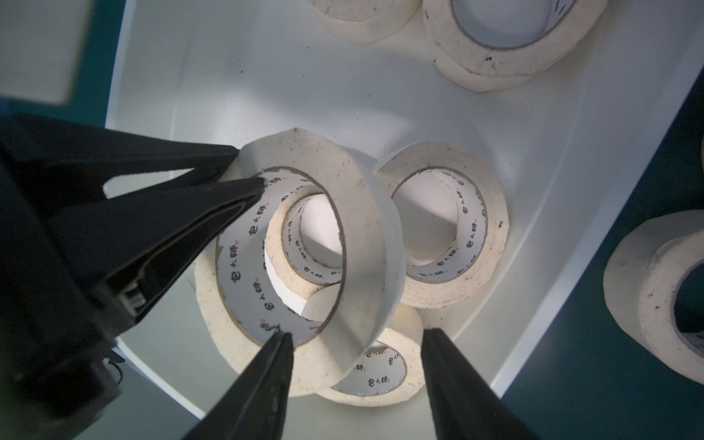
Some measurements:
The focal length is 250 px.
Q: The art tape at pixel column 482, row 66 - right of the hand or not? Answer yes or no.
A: Yes
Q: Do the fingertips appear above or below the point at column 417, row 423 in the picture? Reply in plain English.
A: In the picture, the fingertips are above the point at column 417, row 423.
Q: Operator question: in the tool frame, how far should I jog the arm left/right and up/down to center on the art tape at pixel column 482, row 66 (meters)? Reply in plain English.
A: The alignment correction needed for the art tape at pixel column 482, row 66 in the gripper frame is 0.096 m right and 0.098 m up.
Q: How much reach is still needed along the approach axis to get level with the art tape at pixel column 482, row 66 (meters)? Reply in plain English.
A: Projected onto the approach axis, the distance from the fingertips to the art tape at pixel column 482, row 66 comes to 0.146 m.
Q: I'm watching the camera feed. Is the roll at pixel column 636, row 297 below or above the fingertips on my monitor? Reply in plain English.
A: In the frame, the roll at pixel column 636, row 297 is above the fingertips.
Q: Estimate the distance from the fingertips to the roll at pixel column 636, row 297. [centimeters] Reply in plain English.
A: The gap from the gripper tips to the roll at pixel column 636, row 297 is around 23.5 cm.
